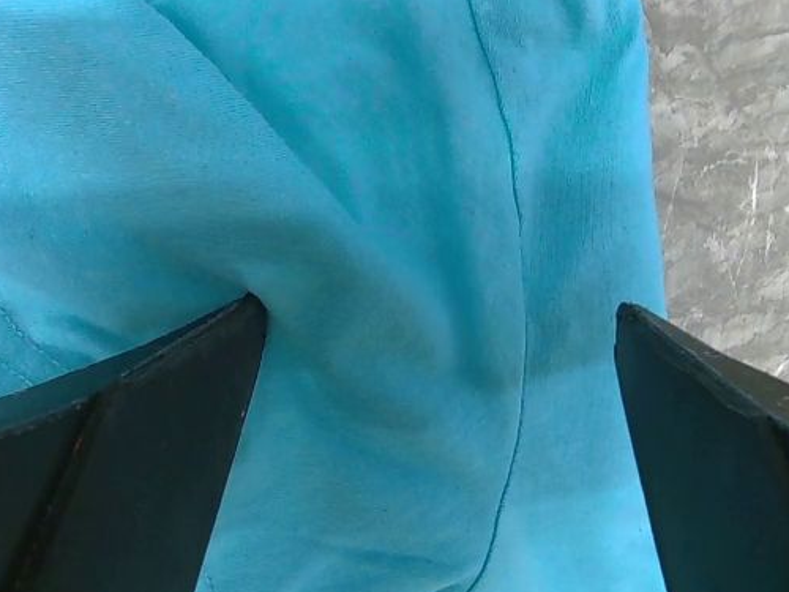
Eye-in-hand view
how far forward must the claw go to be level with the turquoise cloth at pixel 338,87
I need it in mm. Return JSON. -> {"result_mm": 36}
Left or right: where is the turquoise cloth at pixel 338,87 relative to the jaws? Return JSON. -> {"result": "left"}
